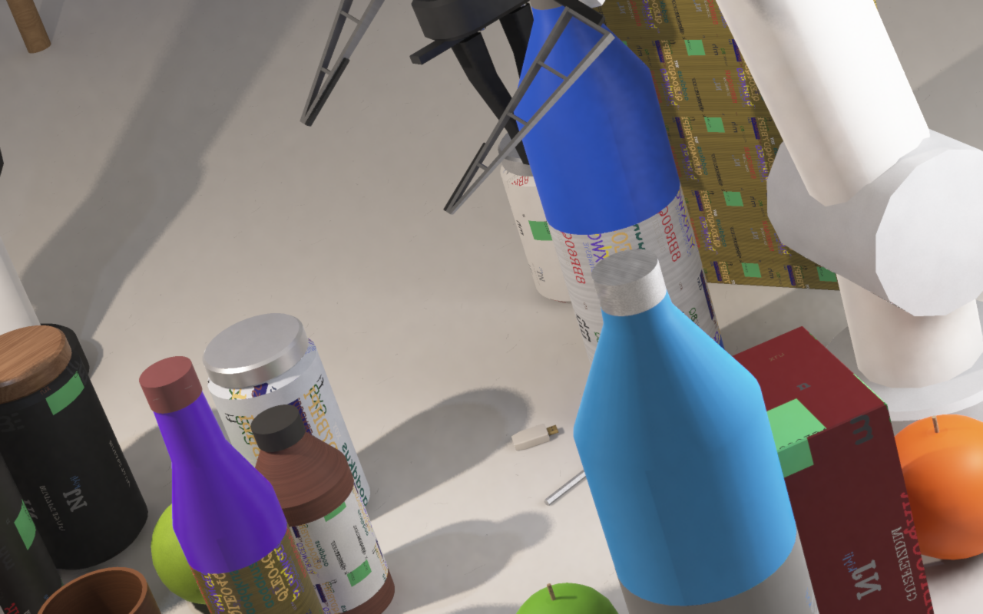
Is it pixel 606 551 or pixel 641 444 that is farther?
pixel 606 551

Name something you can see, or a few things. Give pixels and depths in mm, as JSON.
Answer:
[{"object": "bottle", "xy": [323, 514], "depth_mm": 1227}]

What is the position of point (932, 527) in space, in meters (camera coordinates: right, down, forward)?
(0.240, 0.120, 1.128)

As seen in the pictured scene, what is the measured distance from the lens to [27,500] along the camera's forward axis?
1380 mm

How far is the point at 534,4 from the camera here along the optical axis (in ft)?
4.076

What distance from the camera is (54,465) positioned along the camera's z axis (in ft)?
4.477

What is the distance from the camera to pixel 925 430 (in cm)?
114.7

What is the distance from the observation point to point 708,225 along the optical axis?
147.3 cm

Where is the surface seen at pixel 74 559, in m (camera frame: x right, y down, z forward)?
(-0.281, 0.170, 1.400)

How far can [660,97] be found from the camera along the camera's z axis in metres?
1.431

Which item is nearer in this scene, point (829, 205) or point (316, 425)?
point (829, 205)

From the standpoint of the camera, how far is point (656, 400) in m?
0.907

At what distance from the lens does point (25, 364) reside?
53.16 inches

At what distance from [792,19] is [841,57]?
0.039m

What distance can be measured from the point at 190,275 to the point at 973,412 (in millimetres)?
760

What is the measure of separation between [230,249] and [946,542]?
823mm

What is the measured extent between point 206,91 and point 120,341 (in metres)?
0.498

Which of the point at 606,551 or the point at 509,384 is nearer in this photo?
the point at 606,551
